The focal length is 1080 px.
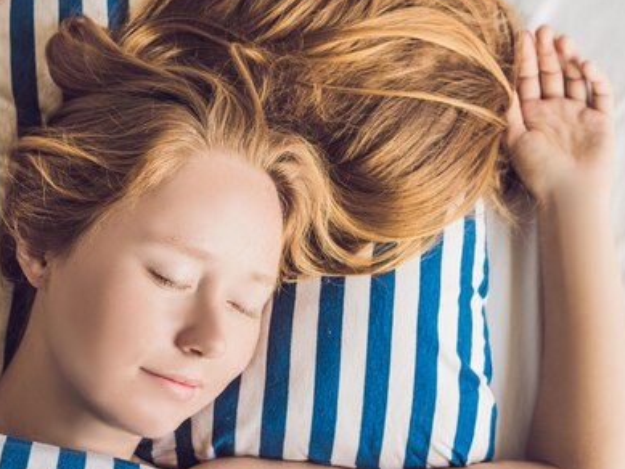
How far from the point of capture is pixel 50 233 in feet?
3.69

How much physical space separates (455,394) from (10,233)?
52 cm

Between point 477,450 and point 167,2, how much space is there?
0.61 meters

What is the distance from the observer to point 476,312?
4.06 feet

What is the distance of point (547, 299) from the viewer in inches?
49.1

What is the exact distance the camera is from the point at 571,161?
4.12ft

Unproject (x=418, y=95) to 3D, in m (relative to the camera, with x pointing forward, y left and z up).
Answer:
(1.19, -0.12, 0.15)

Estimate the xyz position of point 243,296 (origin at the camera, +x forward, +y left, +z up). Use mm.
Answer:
(1058, 68, -61)

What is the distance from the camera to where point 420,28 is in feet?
3.91

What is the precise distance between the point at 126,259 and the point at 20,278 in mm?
256

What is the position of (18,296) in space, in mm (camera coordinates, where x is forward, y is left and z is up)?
(1243, 338, -71)

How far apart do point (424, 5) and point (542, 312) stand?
38cm

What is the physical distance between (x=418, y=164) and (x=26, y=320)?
0.48 meters

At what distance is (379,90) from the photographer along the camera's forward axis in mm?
1179

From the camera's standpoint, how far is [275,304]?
1216 mm

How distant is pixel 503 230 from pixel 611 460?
290 mm

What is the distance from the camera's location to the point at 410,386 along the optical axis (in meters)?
1.19

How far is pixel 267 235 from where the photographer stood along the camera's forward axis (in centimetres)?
107
